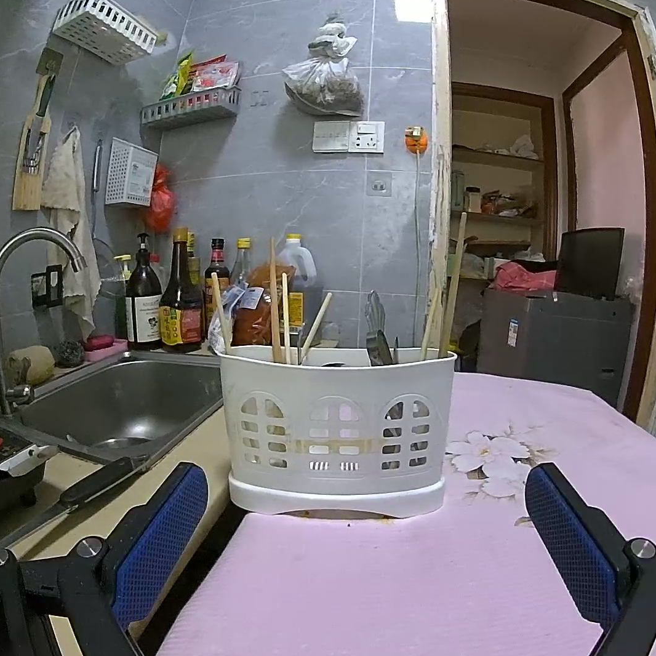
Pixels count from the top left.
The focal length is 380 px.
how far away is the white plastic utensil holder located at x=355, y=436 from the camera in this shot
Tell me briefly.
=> The camera is separated from the white plastic utensil holder located at x=355, y=436 by 26.9 cm.
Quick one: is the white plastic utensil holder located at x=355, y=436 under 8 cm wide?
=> no
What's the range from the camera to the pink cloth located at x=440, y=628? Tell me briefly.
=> Looking through the camera, the pink cloth located at x=440, y=628 is about 17.4 cm away.
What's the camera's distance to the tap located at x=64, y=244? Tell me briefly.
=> The tap located at x=64, y=244 lies at roughly 39.0 cm from the camera.
